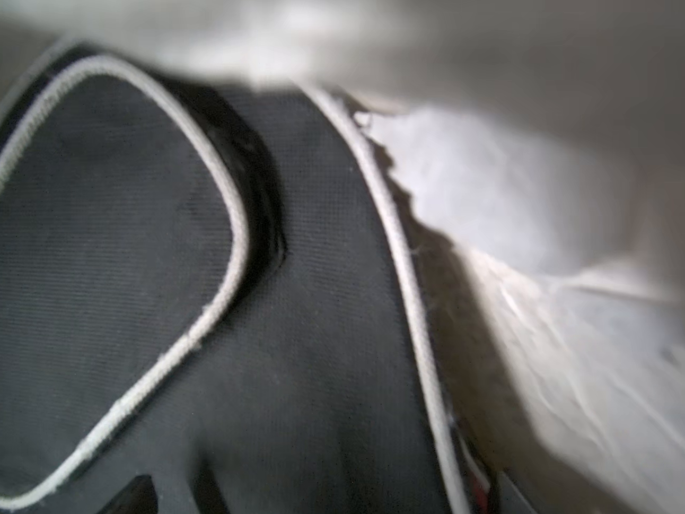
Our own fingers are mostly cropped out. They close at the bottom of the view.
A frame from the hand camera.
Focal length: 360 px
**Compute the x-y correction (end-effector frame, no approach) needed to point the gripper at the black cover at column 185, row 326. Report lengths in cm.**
left: 3 centimetres, up: 4 centimetres

